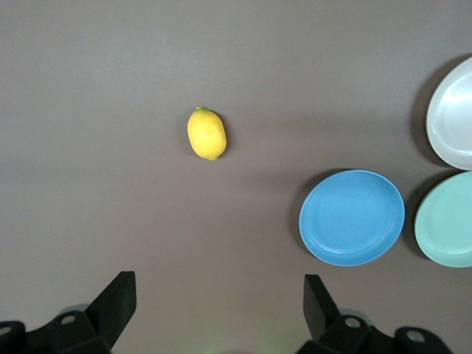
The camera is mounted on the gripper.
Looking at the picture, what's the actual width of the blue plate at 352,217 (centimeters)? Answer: 20.0 centimeters
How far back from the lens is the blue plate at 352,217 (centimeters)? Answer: 55.9 centimeters
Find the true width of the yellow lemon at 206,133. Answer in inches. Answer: 2.5 inches
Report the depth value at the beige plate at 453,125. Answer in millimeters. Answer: 500 millimeters
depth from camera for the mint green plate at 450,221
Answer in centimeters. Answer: 55.2 centimeters
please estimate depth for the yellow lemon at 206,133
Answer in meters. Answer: 0.468 meters
